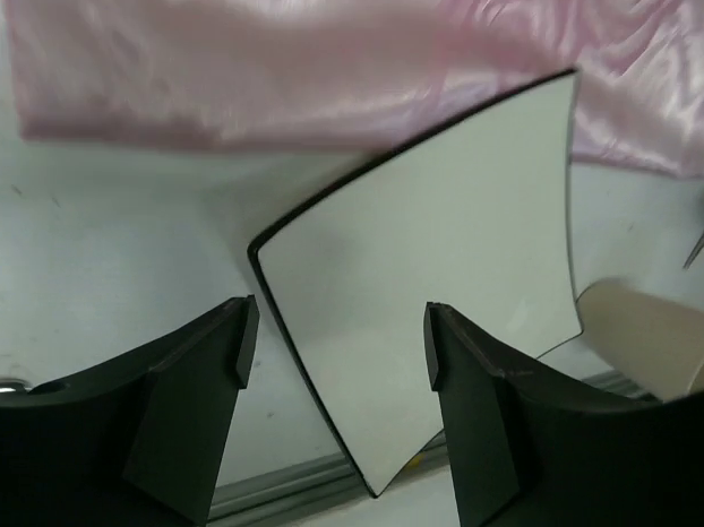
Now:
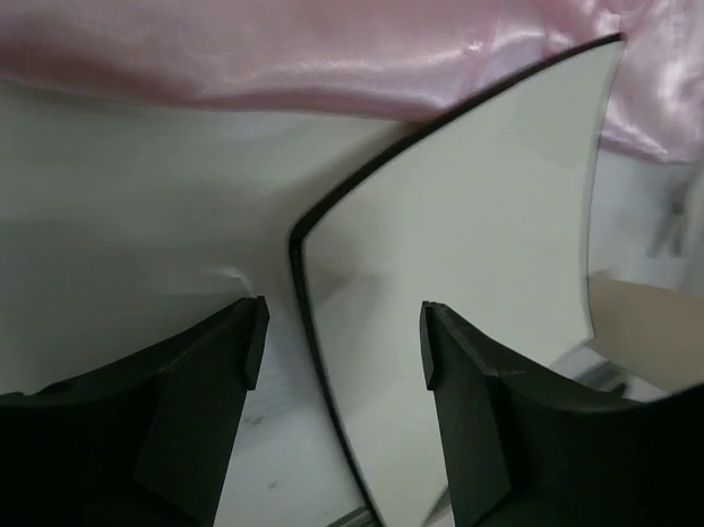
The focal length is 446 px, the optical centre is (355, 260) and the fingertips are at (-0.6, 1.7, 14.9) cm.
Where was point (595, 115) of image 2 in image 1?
[564, 137]
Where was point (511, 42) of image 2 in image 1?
[463, 84]
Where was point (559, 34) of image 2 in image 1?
[519, 72]
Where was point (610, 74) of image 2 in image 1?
[572, 100]
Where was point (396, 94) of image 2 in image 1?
[356, 131]
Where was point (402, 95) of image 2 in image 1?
[361, 132]
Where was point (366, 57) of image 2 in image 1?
[328, 111]
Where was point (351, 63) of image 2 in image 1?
[316, 117]
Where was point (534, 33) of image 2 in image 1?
[489, 74]
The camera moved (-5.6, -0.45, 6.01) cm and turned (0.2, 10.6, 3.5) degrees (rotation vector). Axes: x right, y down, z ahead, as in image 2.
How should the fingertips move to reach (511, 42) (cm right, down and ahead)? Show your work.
Same point in image 1: (463, 84)
Lens distortion: small
With the camera's turn undone = (463, 84) rotated by (-0.2, -10.6, -3.5) degrees = (368, 86)
Parallax in x = 368 - 511 = -143 px
Pixels from centre = 368 - 355 = 13 px
Depth = (focal length * move right - pixels from centre * move ahead) / parallax = (446 * (-5.6) - 13 * 6.01) / (-143) = (-2497.6 - 78.13) / (-143) = -2575.73 / (-143) = 18.0 cm
Right of the camera = (x - centre x) * depth / focal length = (511 - 355) * 18.0 / 446 = 6.3 cm
Down from the camera = (y - centre y) * depth / focal length = (42 - 260) * 18.0 / 446 = -8.8 cm
Offset = (right, down, depth) - fingertips = (6.3, -8.8, 18.0) - (-0.6, 1.7, 14.9) = (6.9, -10.5, 3.1) cm
Is that point where the fingertips would close? no
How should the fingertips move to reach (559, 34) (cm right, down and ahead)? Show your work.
Same point in image 1: (519, 72)
Lens distortion: small
With the camera's turn undone = (519, 72) rotated by (-0.2, -10.6, -3.5) degrees = (419, 76)
Parallax in x = 419 - 559 = -140 px
Pixels from centre = 419 - 355 = 64 px
Depth = (focal length * move right - pixels from centre * move ahead) / parallax = (446 * (-5.6) - 64 * 6.01) / (-140) = (-2497.6 - 384.64) / (-140) = -2882.24 / (-140) = 20.6 cm
Right of the camera ≈ 9.6 cm
Down from the camera ≈ -10.6 cm
Offset = (right, down, depth) - fingertips = (9.6, -10.6, 20.6) - (-0.6, 1.7, 14.9) = (10.2, -12.3, 5.7) cm
Is that point where the fingertips would close? no
